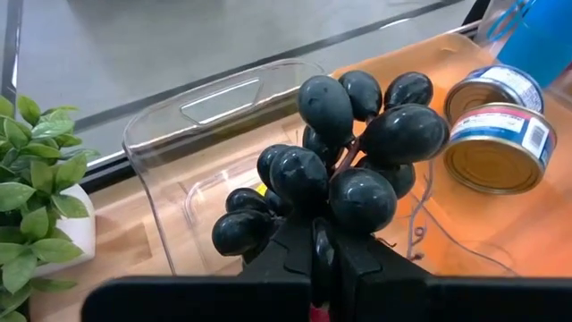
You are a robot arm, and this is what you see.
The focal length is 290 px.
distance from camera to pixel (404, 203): 293 millimetres
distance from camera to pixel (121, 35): 1873 millimetres
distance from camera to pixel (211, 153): 327 millimetres
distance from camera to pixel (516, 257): 264 millimetres
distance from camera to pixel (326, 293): 79 millimetres
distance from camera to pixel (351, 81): 113 millimetres
